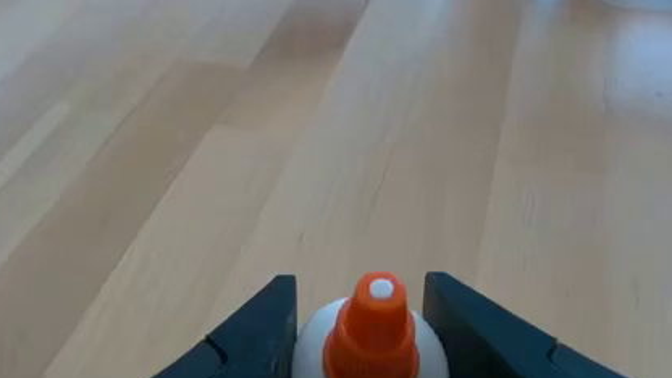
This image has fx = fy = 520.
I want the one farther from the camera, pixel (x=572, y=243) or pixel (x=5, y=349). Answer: pixel (x=572, y=243)
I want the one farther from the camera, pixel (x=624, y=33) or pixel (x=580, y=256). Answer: pixel (x=624, y=33)
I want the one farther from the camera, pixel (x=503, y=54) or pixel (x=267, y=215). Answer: pixel (x=503, y=54)
